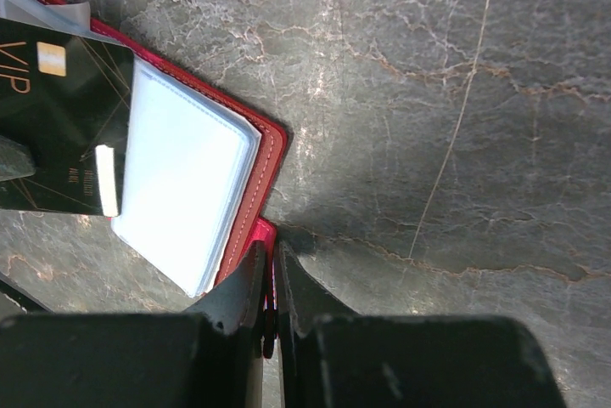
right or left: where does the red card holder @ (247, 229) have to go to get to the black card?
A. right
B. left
B.
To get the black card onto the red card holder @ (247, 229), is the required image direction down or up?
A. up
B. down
B.
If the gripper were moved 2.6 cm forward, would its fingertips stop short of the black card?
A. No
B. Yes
B.
